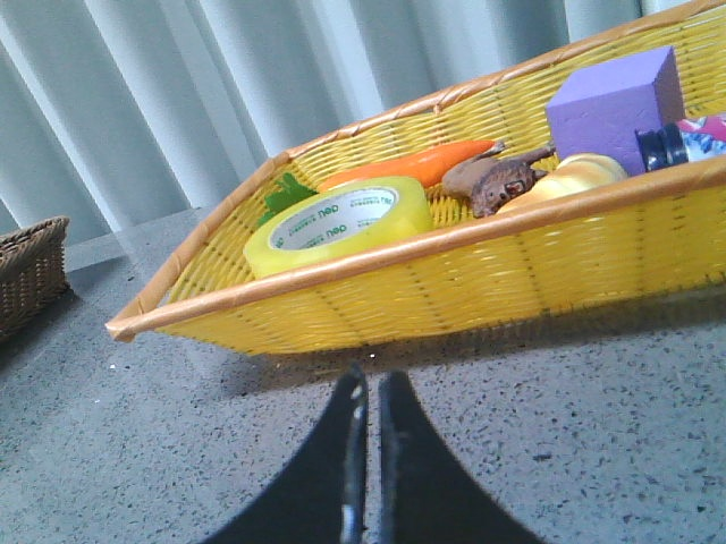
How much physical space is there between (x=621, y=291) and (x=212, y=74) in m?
0.59

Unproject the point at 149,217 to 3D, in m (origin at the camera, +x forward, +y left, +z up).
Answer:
(0.787, 0.308, 0.061)

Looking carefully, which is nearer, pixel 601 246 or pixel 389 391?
pixel 389 391

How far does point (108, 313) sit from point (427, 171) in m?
0.30

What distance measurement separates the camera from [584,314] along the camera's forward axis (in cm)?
25.6

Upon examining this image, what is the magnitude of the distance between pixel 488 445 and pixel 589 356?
0.06 m

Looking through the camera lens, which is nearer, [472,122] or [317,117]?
[472,122]

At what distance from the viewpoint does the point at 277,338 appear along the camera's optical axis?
0.29 m

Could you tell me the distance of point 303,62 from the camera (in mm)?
653

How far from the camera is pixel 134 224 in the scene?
0.79 metres

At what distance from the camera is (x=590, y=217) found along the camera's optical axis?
20.1 centimetres

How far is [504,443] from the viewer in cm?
20.9

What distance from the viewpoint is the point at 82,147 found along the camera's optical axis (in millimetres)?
736

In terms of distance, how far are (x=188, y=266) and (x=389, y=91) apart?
0.39 meters

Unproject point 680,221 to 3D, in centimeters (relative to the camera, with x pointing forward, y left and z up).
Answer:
(20.0, -11.1, 1.4)

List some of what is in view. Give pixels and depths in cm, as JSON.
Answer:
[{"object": "tape", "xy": [337, 224], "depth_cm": 36.9}, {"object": "yellow basket", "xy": [477, 273], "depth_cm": 23.0}, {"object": "purple block", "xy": [613, 101], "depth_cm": 31.5}, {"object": "orange carrot", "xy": [408, 166], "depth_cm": 42.6}]

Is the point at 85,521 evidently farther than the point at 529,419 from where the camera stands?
Yes

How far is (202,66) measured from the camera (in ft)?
2.25
